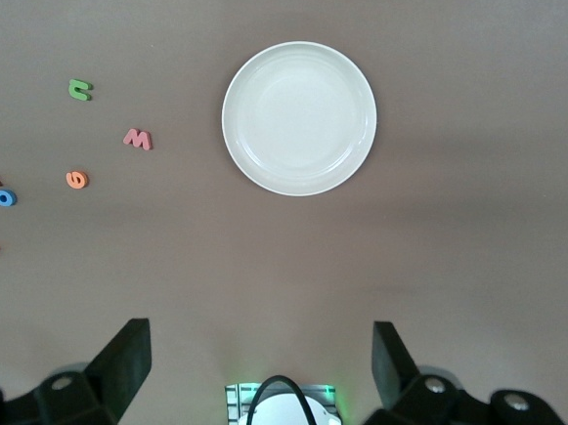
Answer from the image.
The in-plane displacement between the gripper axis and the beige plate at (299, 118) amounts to 3 cm to the right and 12 cm up.
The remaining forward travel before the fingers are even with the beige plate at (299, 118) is 36 cm.
